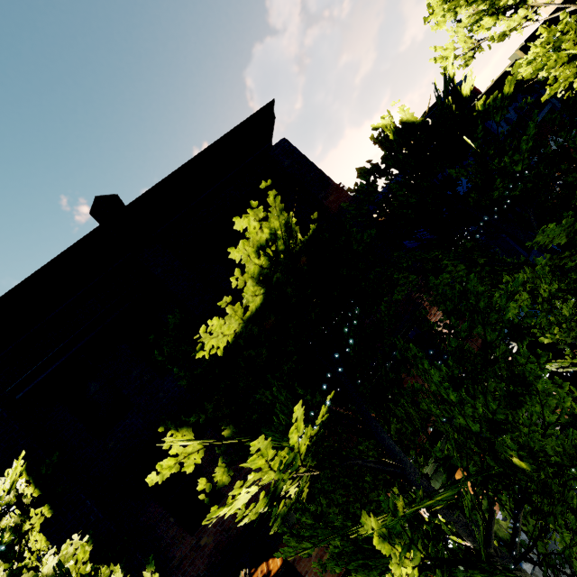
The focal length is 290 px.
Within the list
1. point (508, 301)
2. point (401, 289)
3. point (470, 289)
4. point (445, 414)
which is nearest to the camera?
point (470, 289)

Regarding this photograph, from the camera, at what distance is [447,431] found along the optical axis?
11.4 ft

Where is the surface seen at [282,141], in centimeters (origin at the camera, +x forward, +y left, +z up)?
(923, 19, 469)

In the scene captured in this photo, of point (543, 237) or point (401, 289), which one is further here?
point (401, 289)

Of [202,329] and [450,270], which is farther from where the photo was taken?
[450,270]

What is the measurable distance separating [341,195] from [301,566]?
972 cm

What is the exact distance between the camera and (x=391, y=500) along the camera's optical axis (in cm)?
261

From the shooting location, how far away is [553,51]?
9.80m

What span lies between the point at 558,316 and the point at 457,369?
5.88 meters

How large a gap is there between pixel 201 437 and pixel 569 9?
19.2m

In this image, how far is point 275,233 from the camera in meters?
3.93

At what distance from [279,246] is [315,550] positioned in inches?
286

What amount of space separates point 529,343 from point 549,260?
5.49 metres

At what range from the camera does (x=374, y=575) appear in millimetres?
2865

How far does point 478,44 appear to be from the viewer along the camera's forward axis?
12773mm

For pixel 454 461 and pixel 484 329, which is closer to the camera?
pixel 484 329

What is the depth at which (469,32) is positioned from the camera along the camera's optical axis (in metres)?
12.5

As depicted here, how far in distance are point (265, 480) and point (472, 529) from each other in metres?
3.93

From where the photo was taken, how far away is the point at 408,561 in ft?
8.28

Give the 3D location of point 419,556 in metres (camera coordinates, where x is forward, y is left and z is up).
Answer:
(2.64, -1.20, -2.46)

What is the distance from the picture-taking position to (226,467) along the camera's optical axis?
3.81 m

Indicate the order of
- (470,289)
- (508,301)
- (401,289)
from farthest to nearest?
1. (401,289)
2. (508,301)
3. (470,289)

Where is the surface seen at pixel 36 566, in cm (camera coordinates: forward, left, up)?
(848, 741, -818)
